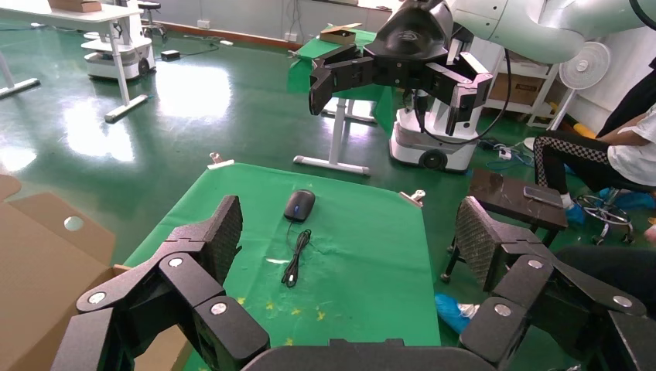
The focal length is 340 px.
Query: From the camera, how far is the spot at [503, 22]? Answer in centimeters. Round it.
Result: approx. 49 cm
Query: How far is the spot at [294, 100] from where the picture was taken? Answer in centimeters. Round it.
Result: approx. 310 cm
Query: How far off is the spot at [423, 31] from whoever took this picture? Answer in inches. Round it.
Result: approx. 12 in
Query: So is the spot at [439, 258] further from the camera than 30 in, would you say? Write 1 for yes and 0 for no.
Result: 1
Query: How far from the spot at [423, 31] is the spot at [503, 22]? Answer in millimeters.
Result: approx. 256 mm
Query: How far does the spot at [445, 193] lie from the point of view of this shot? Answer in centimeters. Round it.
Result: approx. 217 cm
